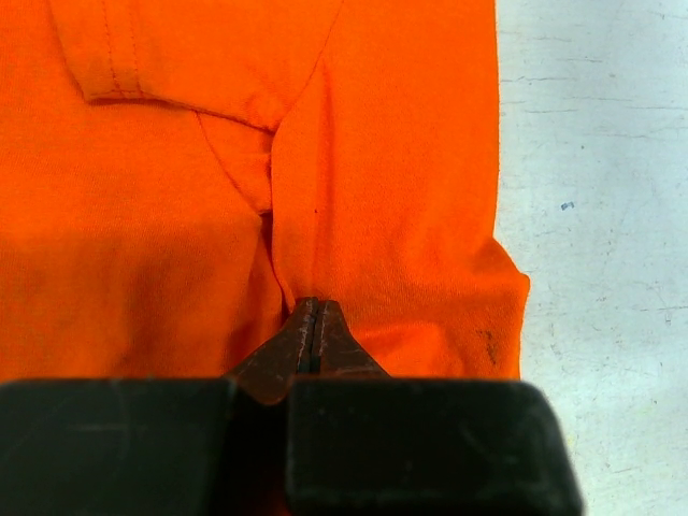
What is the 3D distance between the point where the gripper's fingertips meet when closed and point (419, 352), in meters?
0.040

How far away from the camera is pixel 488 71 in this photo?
0.161 metres

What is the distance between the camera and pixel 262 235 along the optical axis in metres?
0.145

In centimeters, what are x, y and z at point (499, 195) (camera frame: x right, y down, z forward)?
(6.8, -2.8, 17.4)

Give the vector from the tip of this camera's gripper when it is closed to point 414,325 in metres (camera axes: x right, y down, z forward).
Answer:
(0.034, 0.006, 0.004)

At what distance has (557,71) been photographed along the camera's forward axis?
182 mm

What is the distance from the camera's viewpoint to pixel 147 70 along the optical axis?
0.425 feet

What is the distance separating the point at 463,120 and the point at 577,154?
64 millimetres

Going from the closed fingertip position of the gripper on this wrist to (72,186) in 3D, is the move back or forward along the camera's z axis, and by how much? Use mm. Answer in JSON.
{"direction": "back", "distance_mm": 21}

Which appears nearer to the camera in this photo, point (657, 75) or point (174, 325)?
point (174, 325)

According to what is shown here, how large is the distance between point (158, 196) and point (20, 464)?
0.374 feet

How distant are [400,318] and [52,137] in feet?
0.417

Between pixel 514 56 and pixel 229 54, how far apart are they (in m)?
0.118

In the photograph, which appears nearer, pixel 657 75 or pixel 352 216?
pixel 352 216

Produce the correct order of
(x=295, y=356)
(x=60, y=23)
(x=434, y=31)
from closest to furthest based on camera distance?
(x=295, y=356)
(x=60, y=23)
(x=434, y=31)

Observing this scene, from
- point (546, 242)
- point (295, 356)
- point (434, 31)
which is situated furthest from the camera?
point (546, 242)

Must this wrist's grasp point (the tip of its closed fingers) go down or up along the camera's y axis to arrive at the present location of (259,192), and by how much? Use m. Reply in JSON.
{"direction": "up", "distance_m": 0.040}

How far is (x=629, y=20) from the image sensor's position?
0.629ft

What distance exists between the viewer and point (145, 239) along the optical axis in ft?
0.432

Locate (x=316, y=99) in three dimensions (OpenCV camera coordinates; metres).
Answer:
(-0.007, -0.057, 0.147)

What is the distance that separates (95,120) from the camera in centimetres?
13.2

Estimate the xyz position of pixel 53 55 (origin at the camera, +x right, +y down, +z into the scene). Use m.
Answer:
(-0.087, -0.064, 0.128)

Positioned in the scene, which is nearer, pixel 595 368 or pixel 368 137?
pixel 368 137

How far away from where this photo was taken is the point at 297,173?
14.5 cm

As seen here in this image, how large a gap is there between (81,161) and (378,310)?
107 millimetres

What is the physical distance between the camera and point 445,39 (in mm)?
158

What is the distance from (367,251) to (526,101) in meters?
0.099
